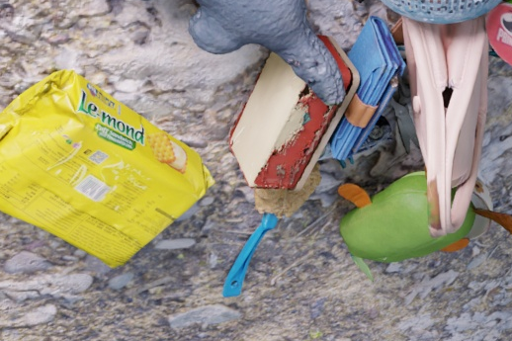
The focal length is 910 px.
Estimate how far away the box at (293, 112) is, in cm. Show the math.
Edges: (331, 38), (248, 185)
Physical size parallel to the image plane: about 18.0 cm
Apparent size = sqrt((331 - 248)^2 + (185 - 38)^2) = 169 px
Distance = focal length * physical size / apparent size = 910 * 18.0 / 169 = 96.9 cm
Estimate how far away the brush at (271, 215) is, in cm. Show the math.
Edges: (316, 165), (223, 296)
Physical size parallel to the image plane: about 19.9 cm
Apparent size = sqrt((316 - 223)^2 + (296 - 165)^2) = 161 px
Distance = focal length * physical size / apparent size = 910 * 19.9 / 161 = 112.5 cm
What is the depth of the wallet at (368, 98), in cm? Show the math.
Edges: (389, 29), (332, 157)
Physical size parallel to the image plane: about 15.1 cm
Apparent size = sqrt((389 - 332)^2 + (157 - 29)^2) = 140 px
Distance = focal length * physical size / apparent size = 910 * 15.1 / 140 = 98.2 cm
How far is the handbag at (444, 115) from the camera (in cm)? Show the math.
Edges: (429, 24), (455, 232)
Physical size parallel to the image plane: about 21.7 cm
Apparent size = sqrt((455 - 429)^2 + (232 - 24)^2) = 210 px
Distance = focal length * physical size / apparent size = 910 * 21.7 / 210 = 94.0 cm
